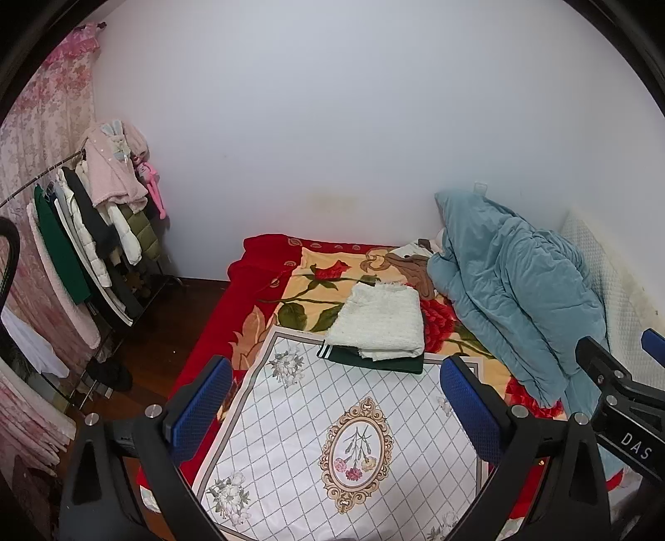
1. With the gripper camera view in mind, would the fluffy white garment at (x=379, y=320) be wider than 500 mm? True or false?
False
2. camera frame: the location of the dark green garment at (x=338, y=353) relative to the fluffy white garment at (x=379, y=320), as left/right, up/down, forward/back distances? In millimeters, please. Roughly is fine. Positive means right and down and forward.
(-127, 128, 74)
